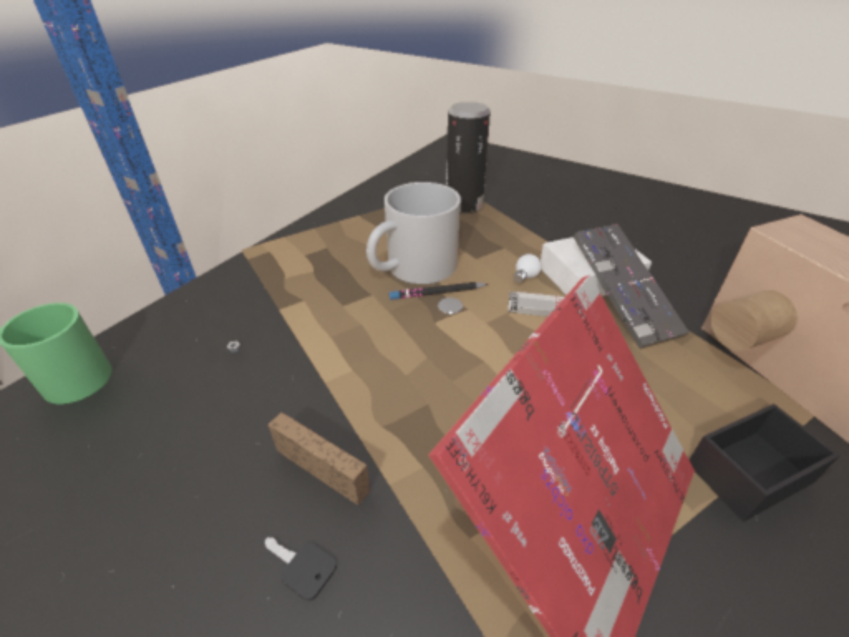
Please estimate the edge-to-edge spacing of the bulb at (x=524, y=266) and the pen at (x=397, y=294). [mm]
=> 27 mm
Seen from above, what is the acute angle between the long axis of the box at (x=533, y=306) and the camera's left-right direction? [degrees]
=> 10 deg
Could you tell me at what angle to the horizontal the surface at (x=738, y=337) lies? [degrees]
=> 90 deg
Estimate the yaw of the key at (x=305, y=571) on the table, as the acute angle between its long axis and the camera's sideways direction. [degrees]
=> 32 deg
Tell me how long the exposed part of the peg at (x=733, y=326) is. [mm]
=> 43 mm
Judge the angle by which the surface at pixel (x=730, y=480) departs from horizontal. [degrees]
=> 90 deg
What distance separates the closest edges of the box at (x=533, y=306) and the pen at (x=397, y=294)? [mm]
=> 28 mm
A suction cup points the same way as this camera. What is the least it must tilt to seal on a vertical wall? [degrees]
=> 40 deg
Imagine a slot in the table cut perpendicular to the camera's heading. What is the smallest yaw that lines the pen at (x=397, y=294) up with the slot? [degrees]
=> 11 deg
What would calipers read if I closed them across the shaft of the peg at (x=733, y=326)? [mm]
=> 41 mm
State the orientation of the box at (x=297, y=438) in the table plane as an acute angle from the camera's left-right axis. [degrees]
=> 34 deg
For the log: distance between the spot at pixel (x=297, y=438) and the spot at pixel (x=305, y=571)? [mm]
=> 84 mm
